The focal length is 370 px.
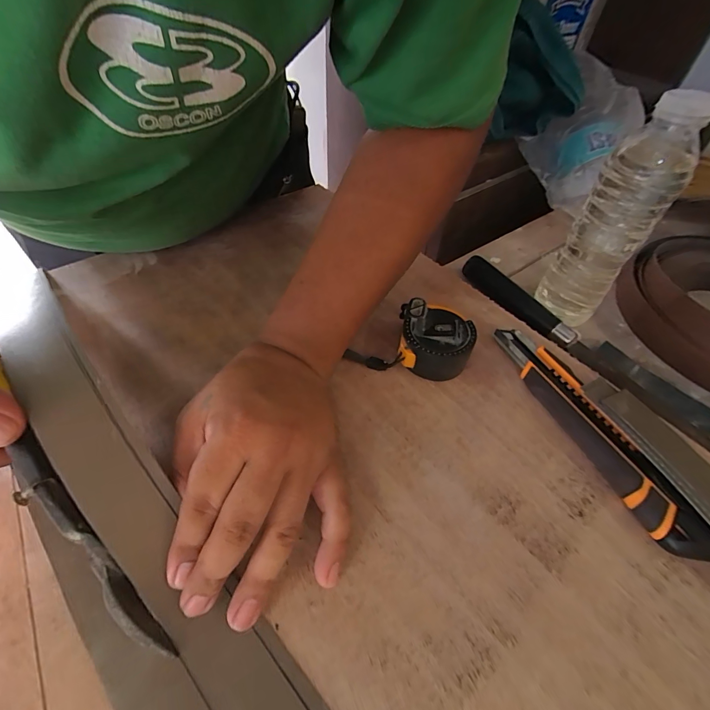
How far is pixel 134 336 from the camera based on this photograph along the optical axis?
31.7 cm

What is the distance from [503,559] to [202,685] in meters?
0.169

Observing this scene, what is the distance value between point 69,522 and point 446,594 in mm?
198

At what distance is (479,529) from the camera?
0.747 ft

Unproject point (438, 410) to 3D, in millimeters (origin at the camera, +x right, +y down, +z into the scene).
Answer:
(63, 42, 278)

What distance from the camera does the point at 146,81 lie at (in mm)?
179

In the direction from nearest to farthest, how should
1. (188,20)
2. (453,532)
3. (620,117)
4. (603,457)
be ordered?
(188,20) < (453,532) < (603,457) < (620,117)

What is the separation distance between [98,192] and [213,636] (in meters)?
0.285

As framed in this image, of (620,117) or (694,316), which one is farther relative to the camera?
(620,117)

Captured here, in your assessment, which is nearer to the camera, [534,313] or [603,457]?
[603,457]

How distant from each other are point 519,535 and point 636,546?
0.070 metres

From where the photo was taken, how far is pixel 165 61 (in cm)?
17.1

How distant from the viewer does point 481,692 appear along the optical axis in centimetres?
18.1

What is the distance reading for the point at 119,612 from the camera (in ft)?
0.589

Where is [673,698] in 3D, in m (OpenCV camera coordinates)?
(0.157, 0.169, 0.181)

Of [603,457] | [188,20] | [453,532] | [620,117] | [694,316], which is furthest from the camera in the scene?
[620,117]

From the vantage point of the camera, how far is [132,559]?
0.188 m

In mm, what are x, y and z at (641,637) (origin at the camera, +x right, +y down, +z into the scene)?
(153, 151, 196)

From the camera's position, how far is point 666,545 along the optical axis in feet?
0.709

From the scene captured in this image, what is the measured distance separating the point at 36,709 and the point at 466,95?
400mm

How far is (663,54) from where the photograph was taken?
79.8cm

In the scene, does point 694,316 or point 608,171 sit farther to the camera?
point 694,316

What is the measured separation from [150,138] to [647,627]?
38.9 cm
